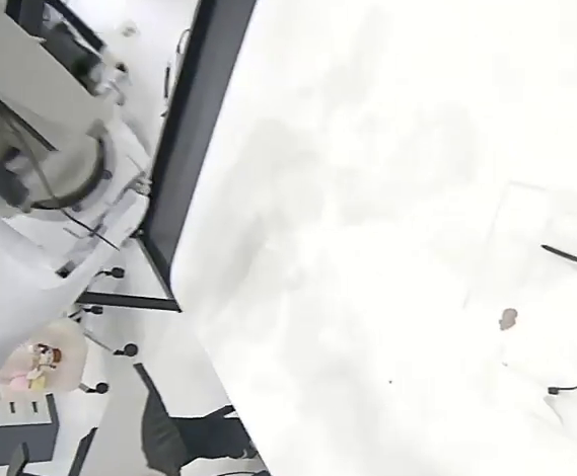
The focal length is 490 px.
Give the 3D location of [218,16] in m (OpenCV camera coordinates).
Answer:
(-0.145, -0.454, 1.141)

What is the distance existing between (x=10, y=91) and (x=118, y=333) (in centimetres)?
255.5

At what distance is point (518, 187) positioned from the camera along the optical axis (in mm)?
247

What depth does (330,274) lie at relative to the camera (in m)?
0.374

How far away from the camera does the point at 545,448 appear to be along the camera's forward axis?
20.8 cm

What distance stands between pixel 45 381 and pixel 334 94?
1.842 meters

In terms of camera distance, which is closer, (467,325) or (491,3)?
(467,325)

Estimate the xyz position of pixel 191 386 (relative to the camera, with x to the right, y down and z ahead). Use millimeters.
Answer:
(-363, 561, 1869)

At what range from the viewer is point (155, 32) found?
8.400 feet

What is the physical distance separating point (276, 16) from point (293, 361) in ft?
1.073

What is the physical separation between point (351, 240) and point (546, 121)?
0.535 ft

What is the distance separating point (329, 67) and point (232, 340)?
0.853 ft

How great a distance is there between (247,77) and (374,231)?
26.3cm

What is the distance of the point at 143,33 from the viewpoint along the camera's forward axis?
2.718 metres

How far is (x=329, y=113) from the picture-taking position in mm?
407

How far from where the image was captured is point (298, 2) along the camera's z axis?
1.555ft

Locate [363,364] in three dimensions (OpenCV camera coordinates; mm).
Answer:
(48, 89, 328)

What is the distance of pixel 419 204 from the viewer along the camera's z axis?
0.308 m

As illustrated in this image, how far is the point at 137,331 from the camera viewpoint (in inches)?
93.67
